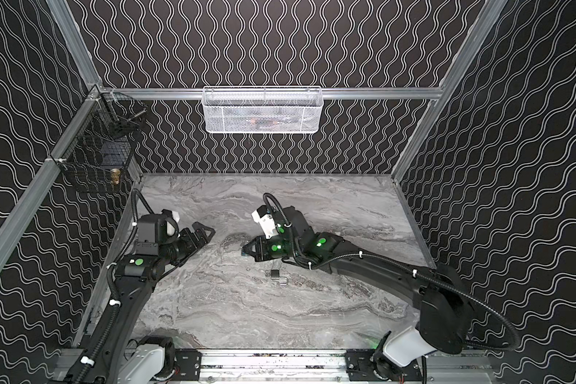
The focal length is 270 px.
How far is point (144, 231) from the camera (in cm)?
58.9
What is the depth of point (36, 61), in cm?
69.1
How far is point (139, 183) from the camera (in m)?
1.23
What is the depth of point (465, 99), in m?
0.87
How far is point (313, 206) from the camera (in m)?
1.12
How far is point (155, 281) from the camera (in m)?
0.57
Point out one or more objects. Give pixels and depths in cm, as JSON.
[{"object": "brass padlock in basket", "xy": [114, 173], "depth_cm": 82.0}, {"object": "items in white basket", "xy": [253, 121], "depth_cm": 97.5}, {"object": "aluminium base rail", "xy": [223, 367], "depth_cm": 76.9}]
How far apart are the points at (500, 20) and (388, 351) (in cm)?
92.2
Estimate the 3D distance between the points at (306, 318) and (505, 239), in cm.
56.7
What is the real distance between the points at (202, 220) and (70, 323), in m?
0.52
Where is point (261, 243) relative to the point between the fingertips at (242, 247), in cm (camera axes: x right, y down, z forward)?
5.1, -2.5, -9.4
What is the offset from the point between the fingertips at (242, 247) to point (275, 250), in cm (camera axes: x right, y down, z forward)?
8.6, -0.8, -10.0
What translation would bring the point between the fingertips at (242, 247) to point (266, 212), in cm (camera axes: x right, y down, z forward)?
6.7, -10.2, -5.8
